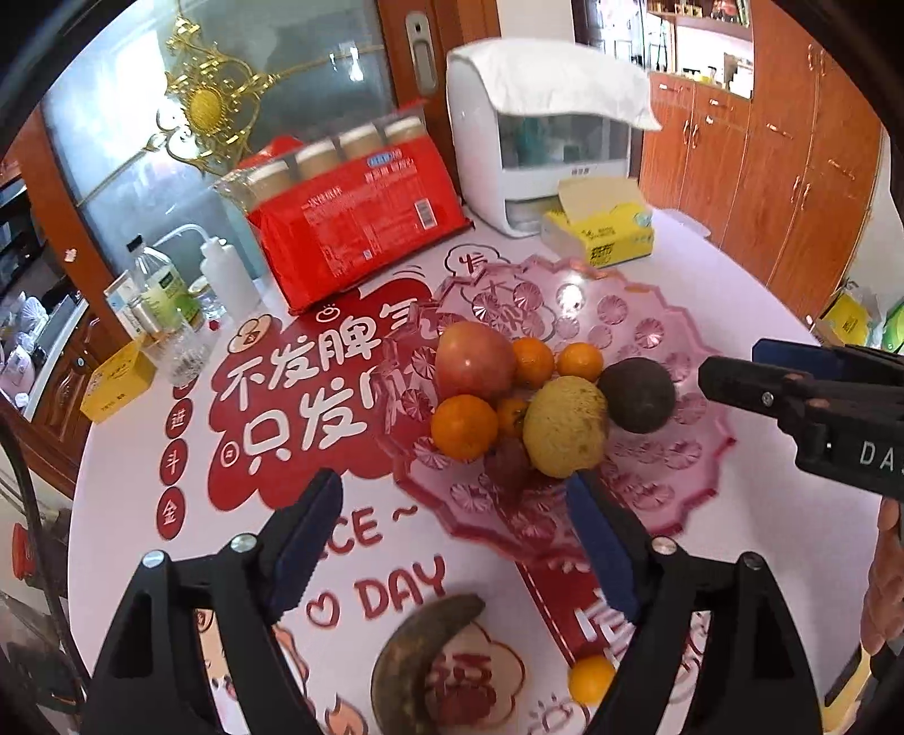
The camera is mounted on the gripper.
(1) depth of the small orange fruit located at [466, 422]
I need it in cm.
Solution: 22.4 cm
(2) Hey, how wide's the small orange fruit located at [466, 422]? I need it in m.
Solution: 0.044 m
